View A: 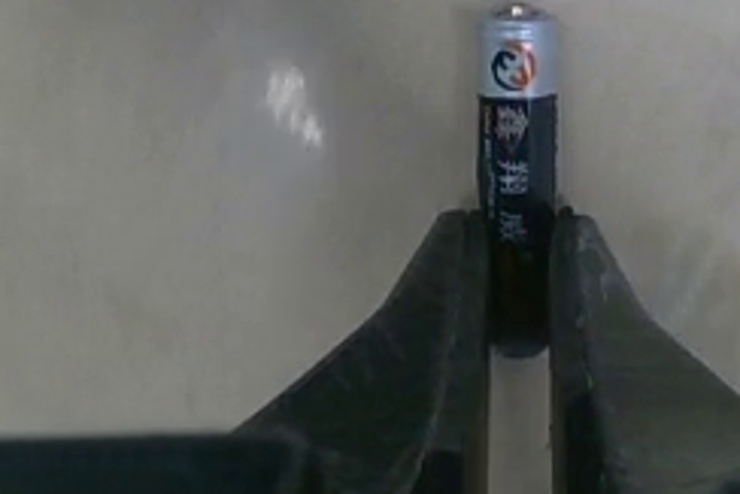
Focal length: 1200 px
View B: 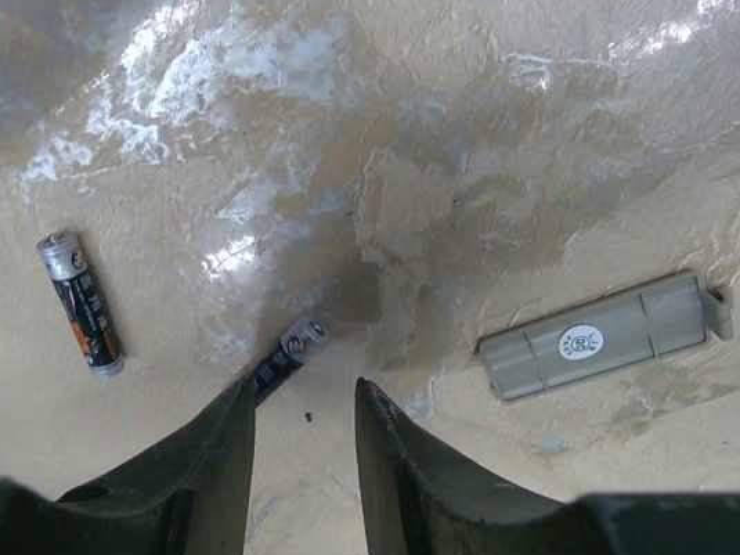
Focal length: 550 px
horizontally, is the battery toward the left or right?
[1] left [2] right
[1]
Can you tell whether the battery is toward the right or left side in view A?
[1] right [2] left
[1]
